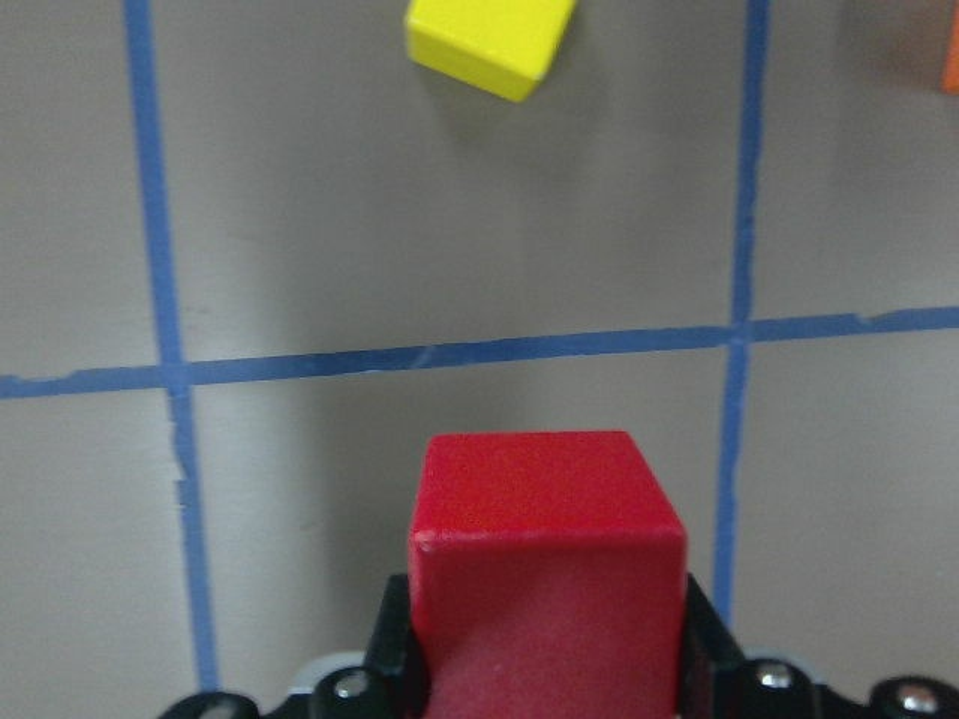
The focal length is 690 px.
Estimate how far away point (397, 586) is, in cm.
15.1
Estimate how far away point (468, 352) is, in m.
0.297
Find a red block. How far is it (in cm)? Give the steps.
Location: (547, 535)
Opposite edges: (411, 575), (685, 575)
Size in the image = 685 - 411 = 274 px
Physical size ≈ 5.0 cm
Distance = focal length * physical size / size in the image = 690 * 5.0 / 274 = 12.6 cm
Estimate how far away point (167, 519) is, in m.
0.298
